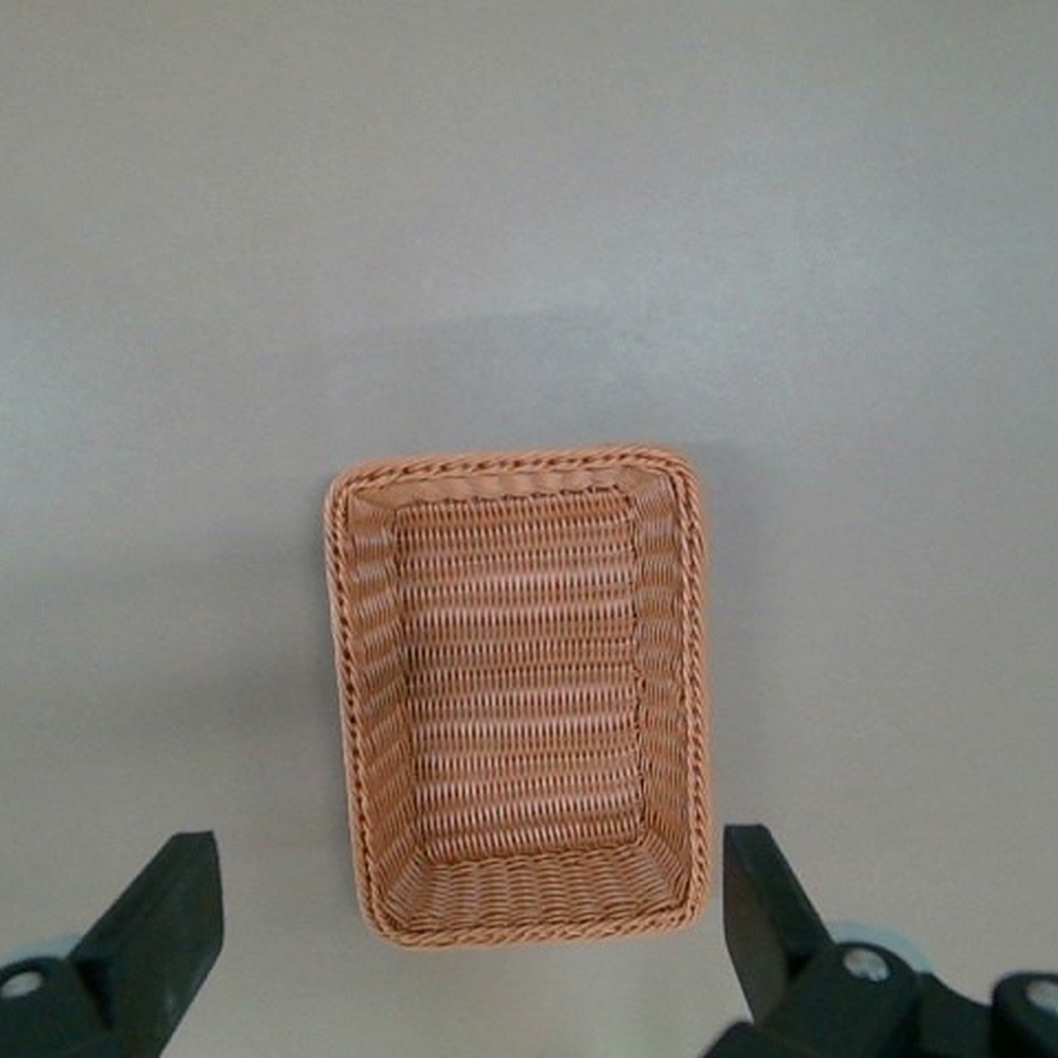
width of the brown basket? No need to be exact.
241 mm
